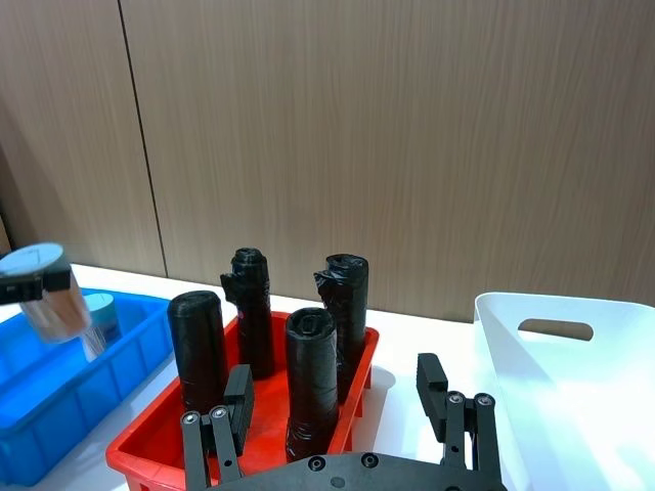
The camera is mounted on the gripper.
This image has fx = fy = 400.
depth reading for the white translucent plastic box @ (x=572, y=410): 439 mm
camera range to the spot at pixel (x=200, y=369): 354 mm
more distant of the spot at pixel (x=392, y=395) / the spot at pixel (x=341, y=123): the spot at pixel (x=341, y=123)
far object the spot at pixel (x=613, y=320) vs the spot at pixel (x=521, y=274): the spot at pixel (x=521, y=274)
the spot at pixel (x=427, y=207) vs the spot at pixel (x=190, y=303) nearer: the spot at pixel (x=190, y=303)
